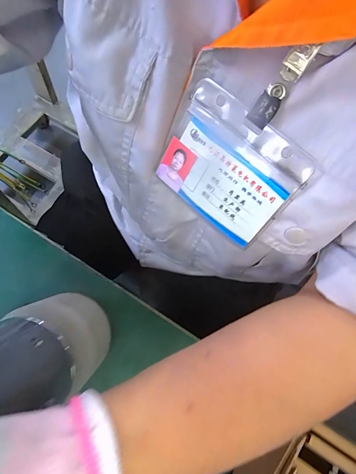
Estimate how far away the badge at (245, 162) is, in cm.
19.7
